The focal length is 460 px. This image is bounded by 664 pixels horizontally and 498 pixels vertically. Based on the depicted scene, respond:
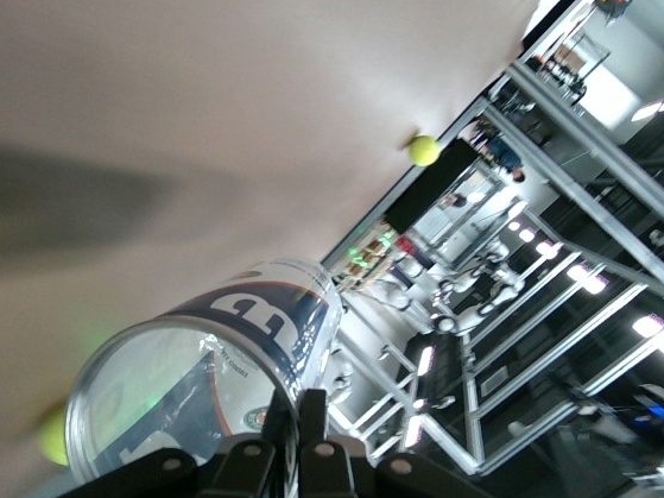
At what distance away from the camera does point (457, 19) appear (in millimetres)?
546

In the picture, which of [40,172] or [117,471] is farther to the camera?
[40,172]

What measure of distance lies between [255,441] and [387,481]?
36 millimetres

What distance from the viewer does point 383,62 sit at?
0.456m

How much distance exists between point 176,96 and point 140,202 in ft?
0.273

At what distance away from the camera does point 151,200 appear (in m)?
0.298

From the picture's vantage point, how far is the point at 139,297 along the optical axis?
422 mm

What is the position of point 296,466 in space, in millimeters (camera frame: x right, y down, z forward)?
(-12, 71, 148)

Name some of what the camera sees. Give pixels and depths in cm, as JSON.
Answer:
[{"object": "can", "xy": [201, 383], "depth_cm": 20.3}]

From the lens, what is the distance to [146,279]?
1.317 ft

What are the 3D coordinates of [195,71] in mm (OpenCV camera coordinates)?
(-69, -89, 233)

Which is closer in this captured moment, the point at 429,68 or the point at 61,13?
the point at 61,13

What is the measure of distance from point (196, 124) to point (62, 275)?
0.125 meters

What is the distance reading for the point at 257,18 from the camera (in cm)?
23.9

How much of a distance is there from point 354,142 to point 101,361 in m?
0.514

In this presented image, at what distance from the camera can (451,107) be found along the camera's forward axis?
3.735ft

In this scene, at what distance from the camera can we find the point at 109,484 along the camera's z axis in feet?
0.330

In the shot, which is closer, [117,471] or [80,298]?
[117,471]
